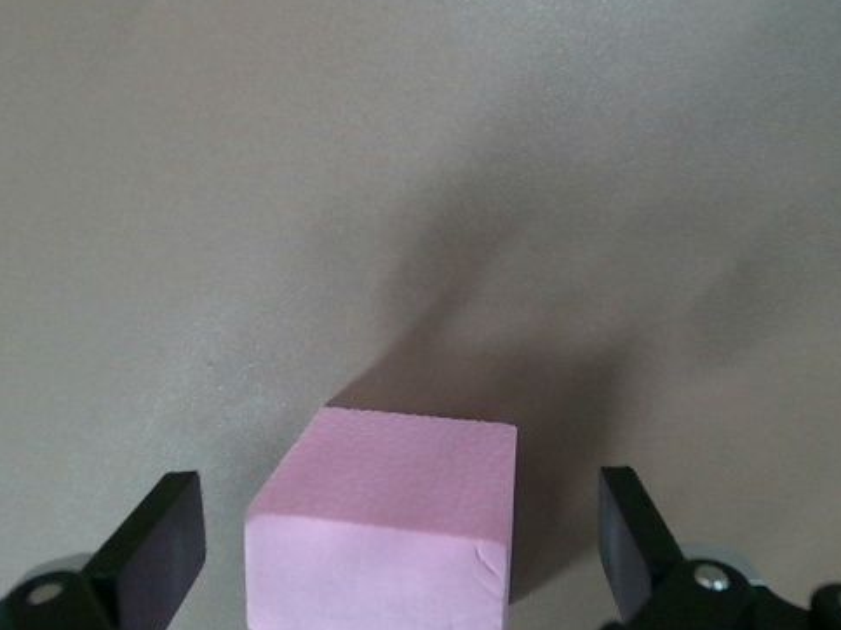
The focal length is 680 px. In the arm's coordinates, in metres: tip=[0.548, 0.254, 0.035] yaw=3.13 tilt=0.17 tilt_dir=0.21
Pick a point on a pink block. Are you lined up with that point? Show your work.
Pink block: pixel (380, 524)
Where the gripper would land: (404, 477)
Offset right in the image ~ 0.002 m
Offset up in the image ~ 0.006 m (as if seen from straight overhead; perspective puts the point's pixel below the landing spot)
Image right, in the arm's axes = (cos(yaw), sin(yaw)) = (cos(3.13), sin(3.13)) = (-1.000, 0.012)
Image up, in the arm's axes = (-sin(yaw), cos(yaw)) = (-0.012, -1.000)
Move = offset right * image right + offset up * image up = 0.002 * (-1.000, 0.012) + 0.006 * (-0.012, -1.000) = (-0.002, -0.006) m
New position = tip + move = (0.548, 0.254) + (-0.002, -0.006) = (0.546, 0.248) m
Distance to move = sqrt((-0.002)**2 + (-0.006)**2) = 0.006 m
Lined up (within 0.02 m)? 0.006 < 0.02, so yes
